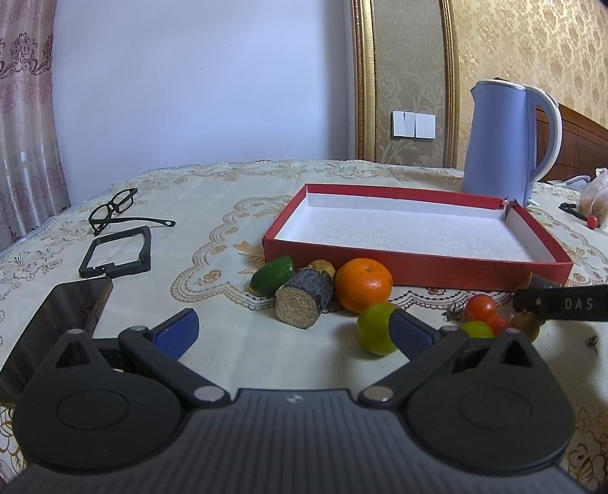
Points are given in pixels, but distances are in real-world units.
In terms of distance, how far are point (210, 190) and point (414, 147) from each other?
75.5 centimetres

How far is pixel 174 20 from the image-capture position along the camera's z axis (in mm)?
730

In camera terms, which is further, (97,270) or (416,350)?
(97,270)

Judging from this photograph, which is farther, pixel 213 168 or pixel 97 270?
pixel 213 168

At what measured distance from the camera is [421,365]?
7.0cm

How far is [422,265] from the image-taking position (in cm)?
22.7

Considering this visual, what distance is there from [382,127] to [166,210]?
0.766 metres

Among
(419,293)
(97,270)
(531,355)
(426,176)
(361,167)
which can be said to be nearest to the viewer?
(531,355)

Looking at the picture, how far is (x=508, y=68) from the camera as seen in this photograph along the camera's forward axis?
2.786ft

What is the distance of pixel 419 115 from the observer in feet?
2.911

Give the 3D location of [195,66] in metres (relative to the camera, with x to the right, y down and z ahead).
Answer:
(-0.383, -0.640, 0.828)

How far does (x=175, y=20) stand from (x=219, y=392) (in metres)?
1.176

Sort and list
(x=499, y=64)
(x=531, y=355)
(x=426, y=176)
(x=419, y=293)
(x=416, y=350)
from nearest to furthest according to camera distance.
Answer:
(x=531, y=355)
(x=416, y=350)
(x=419, y=293)
(x=426, y=176)
(x=499, y=64)

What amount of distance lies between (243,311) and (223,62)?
0.961m

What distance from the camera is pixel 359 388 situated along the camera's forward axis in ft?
0.506

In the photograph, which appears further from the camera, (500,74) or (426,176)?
(500,74)

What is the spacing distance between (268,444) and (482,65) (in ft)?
4.443

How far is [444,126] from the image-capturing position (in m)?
0.914

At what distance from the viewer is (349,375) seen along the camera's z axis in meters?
0.164

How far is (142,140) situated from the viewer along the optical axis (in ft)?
3.010

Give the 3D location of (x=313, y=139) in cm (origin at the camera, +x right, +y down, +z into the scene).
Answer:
(3.6, -38.9, 99.3)

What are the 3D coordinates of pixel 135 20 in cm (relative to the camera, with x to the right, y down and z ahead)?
(-63.1, -86.0, 69.5)

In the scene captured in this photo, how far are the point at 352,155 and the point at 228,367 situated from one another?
35.73 inches
